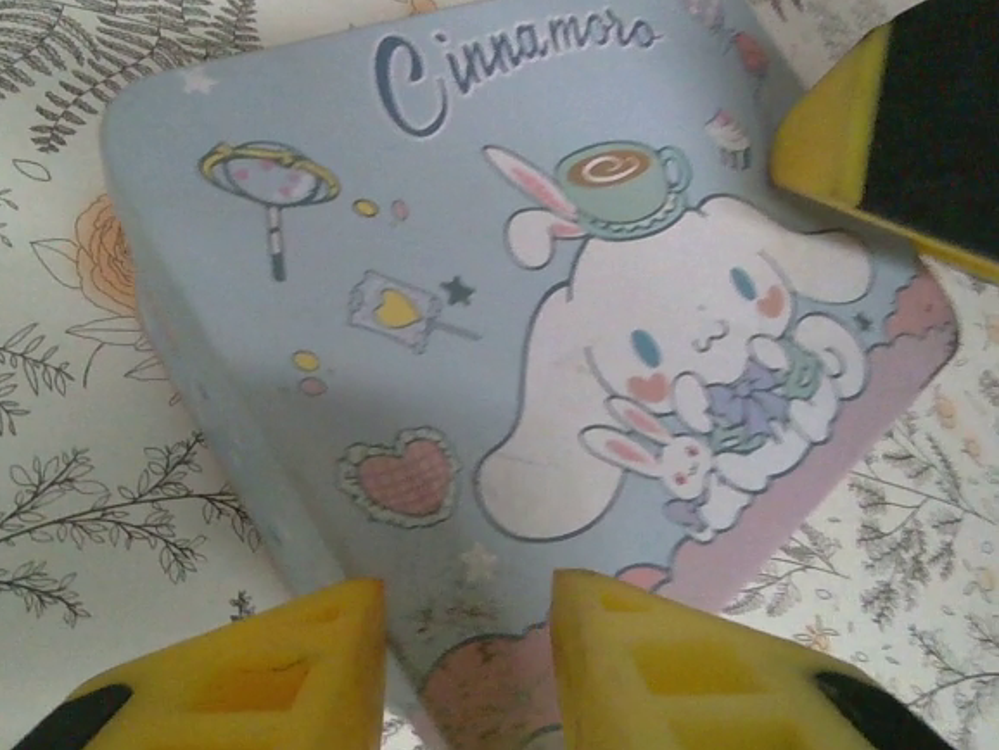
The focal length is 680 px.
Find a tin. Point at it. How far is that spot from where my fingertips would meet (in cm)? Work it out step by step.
Where the fingertips would meet: pixel (471, 606), depth ≈ 9.4 cm
Tin: pixel (470, 343), depth ≈ 11.7 cm
Forward = object depth − fingertip depth = 11.7 − 9.4 = 2.3 cm
Right of the fingertips ≈ 0.0 cm
Down from the fingertips ≈ -3.7 cm
Total distance = √(forward² + right² + down²) = √(2.3² + 0.0² + (-3.7)²) = 4.4 cm
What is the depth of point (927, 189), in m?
0.12
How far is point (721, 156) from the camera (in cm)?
16.0
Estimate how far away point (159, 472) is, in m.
0.16
